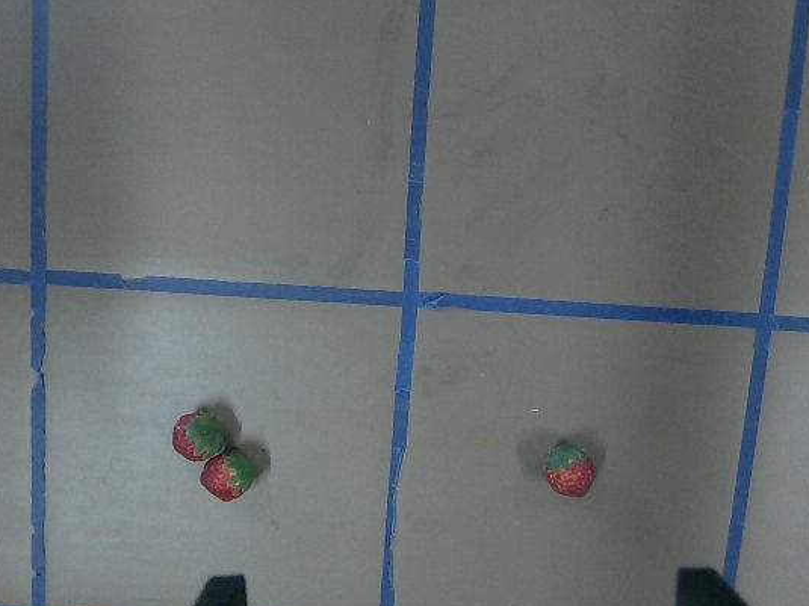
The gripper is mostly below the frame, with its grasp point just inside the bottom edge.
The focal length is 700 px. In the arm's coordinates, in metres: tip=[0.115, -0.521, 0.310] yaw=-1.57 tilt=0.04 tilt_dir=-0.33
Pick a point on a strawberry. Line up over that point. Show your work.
Strawberry: at (569, 463)
Where the gripper would land: (421, 390)
Offset right in the picture ≈ 0.093 m
Offset up in the picture ≈ -0.045 m
Picture right, in the arm's axes = (cos(yaw), sin(yaw)) = (cos(-1.57), sin(-1.57)) = (0.001, -1.000)
Picture up, in the arm's axes = (-sin(yaw), cos(yaw)) = (1.000, 0.001)
Move = offset right × picture right + offset up × picture up = 0.093 × (0.001, -1.000) + (-0.045) × (1.000, 0.001) = (-0.045, -0.093) m
New position = tip + move = (0.115, -0.521) + (-0.045, -0.093) = (0.070, -0.614) m
Length of the move = √((-0.045)² + (-0.093)²) = 0.103 m
Lined up already (within 0.02 m)? 0.103 ≥ 0.02, so no
